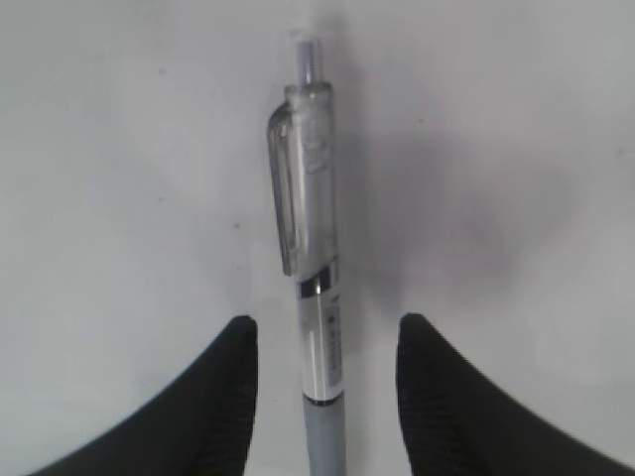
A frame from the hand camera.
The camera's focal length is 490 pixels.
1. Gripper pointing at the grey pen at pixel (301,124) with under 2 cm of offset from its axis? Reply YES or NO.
NO.
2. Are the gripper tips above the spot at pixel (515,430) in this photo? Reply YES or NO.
YES.
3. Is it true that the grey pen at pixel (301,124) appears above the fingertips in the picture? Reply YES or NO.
YES.
